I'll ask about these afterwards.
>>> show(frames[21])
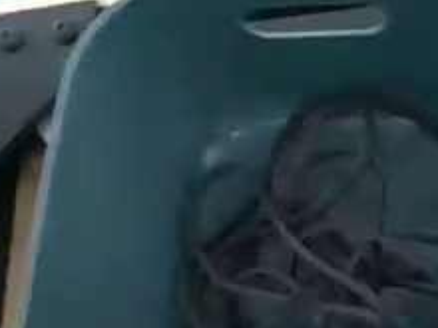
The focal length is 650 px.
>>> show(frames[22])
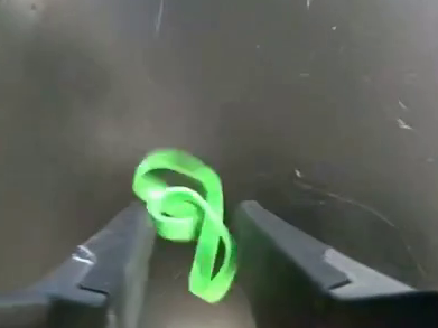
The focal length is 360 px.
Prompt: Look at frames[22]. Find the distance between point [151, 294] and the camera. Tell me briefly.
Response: The camera is separated from point [151, 294] by 5.3 in.

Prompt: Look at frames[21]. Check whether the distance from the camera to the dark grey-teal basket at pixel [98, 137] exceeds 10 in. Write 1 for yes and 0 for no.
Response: 0

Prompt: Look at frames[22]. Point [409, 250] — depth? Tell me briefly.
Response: Looking through the camera, point [409, 250] is about 5.2 in away.

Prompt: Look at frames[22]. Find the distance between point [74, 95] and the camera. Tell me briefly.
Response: From the lens, point [74, 95] is about 5.6 in away.

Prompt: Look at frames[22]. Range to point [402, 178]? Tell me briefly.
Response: Point [402, 178] is at a depth of 5.2 in.

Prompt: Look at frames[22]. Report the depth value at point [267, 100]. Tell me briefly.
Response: Along the camera's viewing axis, point [267, 100] is 5.4 in out.

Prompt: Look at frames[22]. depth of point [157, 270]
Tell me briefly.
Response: From where the picture was taken, point [157, 270] is about 5.3 in away.

